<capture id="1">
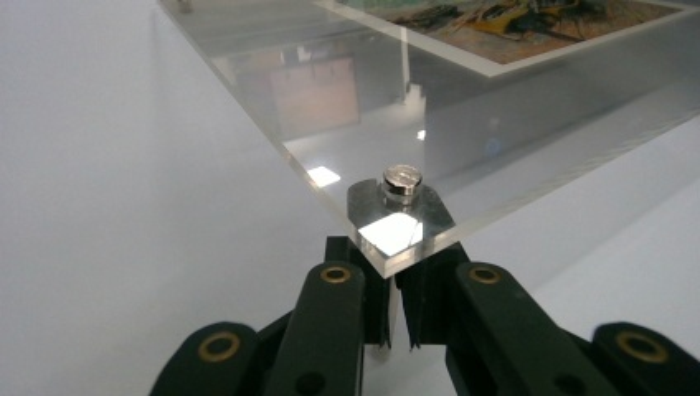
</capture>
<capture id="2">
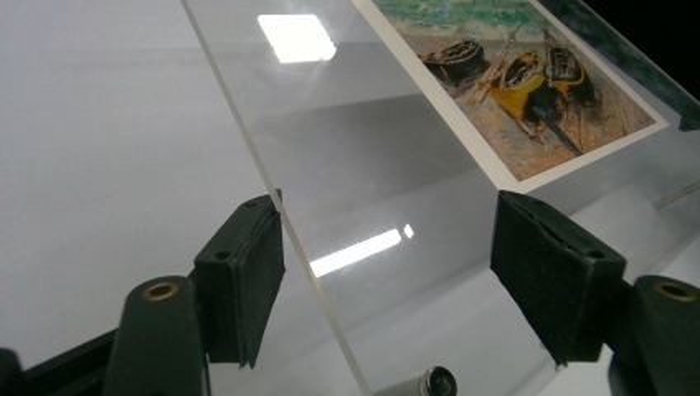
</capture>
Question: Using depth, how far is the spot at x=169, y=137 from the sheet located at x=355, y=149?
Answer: 3.9 in

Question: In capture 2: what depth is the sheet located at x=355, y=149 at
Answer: 8.4 in

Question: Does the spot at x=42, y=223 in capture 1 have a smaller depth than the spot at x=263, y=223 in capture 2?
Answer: no

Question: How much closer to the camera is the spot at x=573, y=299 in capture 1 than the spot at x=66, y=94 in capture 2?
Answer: 1.5 in

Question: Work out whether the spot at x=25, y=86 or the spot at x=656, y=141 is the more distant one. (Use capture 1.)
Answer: the spot at x=656, y=141

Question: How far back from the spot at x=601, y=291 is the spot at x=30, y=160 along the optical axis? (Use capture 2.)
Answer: 3.2 in

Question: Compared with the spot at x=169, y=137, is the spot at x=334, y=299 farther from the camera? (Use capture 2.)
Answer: no

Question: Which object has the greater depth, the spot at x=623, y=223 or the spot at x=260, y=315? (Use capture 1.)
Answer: the spot at x=623, y=223

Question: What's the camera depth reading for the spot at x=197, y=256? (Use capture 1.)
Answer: 5.1 in

